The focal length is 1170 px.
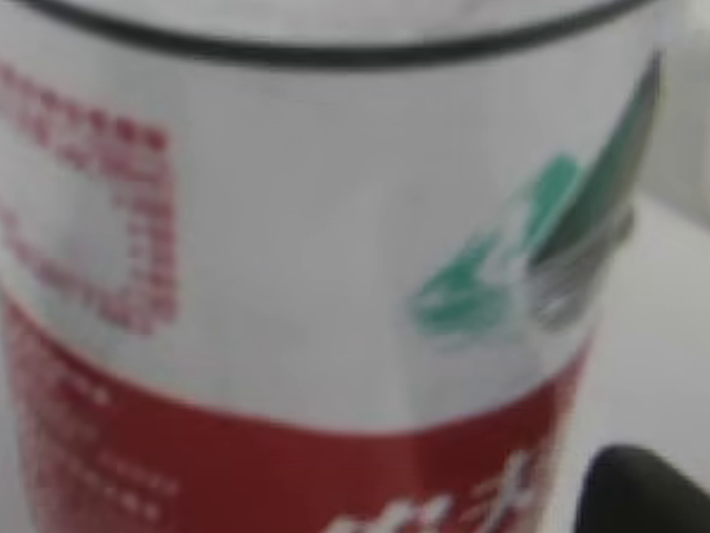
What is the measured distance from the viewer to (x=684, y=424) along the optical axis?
0.24 metres

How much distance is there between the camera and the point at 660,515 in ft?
0.35

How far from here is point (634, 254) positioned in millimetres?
279

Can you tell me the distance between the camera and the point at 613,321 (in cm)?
26.0

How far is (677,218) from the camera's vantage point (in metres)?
0.29
